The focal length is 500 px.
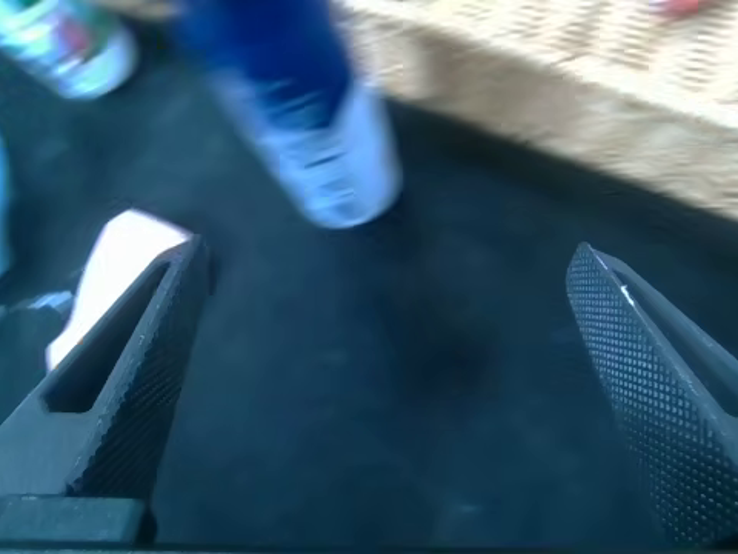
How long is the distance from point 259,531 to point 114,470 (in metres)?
0.192

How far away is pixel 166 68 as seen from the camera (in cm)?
31.3

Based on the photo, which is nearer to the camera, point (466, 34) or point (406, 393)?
point (466, 34)

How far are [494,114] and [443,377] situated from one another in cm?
13.4

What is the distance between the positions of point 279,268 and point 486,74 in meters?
0.140

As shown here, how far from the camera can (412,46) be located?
233mm

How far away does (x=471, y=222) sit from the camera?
257 millimetres

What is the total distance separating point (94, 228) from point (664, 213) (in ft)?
1.024

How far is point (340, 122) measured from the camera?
0.174 meters

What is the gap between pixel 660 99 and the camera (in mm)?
188

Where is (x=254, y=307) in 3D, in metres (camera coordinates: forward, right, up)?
(0.268, -0.062, -0.016)

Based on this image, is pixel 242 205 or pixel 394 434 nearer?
pixel 394 434

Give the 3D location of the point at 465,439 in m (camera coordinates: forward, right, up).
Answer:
(0.236, 0.045, -0.076)

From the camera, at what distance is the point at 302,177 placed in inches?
8.10

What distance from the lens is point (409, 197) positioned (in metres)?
0.266

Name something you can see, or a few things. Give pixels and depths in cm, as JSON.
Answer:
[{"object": "spray can", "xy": [308, 125], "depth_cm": 16.8}]

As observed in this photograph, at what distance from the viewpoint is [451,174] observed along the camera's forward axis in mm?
264

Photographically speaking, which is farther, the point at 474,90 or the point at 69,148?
the point at 69,148
